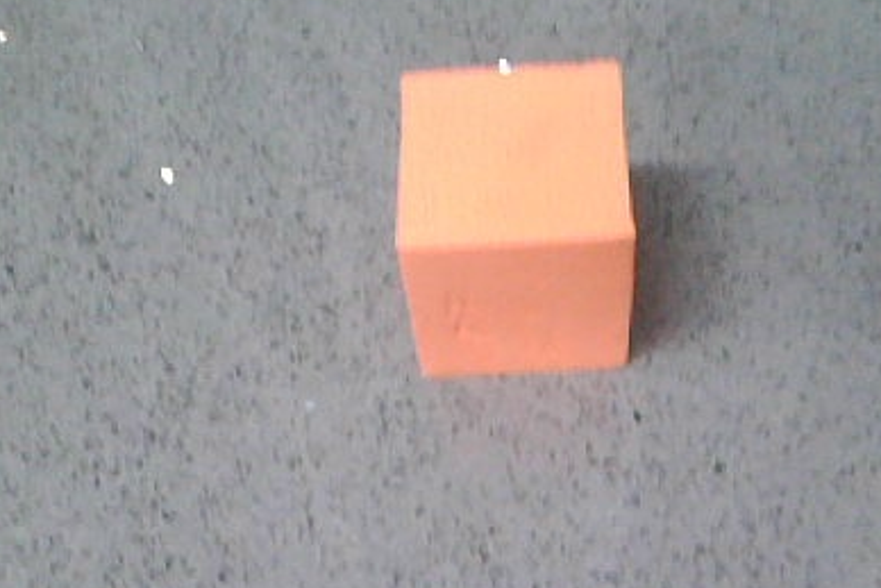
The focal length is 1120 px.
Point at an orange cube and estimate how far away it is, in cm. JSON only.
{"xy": [516, 219], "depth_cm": 27.8}
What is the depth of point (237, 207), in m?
0.368
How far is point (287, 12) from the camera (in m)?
0.414
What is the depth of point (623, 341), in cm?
31.4
